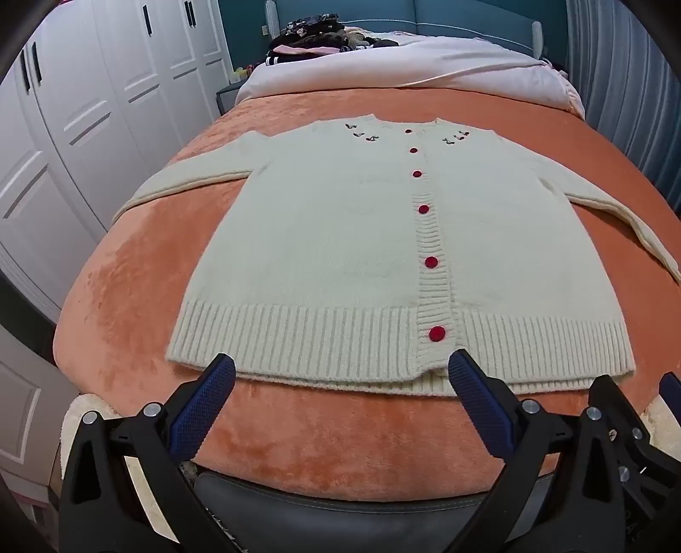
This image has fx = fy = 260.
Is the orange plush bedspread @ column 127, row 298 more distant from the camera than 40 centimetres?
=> No.
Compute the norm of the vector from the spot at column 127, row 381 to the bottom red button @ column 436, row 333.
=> 29.2 centimetres.
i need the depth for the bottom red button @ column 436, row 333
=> 18.1 centimetres.
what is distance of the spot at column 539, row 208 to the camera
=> 26.9 centimetres.
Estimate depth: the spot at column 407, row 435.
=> 15.5 centimetres.
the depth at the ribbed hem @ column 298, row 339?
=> 19.4 centimetres.
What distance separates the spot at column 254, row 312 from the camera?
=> 21.3 centimetres.
